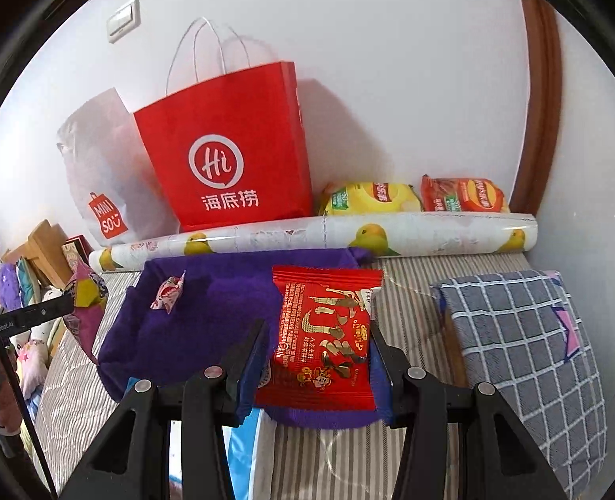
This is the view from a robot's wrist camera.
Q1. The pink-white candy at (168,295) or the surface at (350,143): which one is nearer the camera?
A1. Pretty sure it's the pink-white candy at (168,295).

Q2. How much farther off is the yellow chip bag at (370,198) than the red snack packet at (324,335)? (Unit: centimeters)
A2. That's about 27.5 centimeters.

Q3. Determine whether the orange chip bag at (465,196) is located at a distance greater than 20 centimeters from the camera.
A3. yes

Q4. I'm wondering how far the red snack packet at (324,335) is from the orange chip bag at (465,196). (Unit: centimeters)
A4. The distance is about 39.4 centimeters.

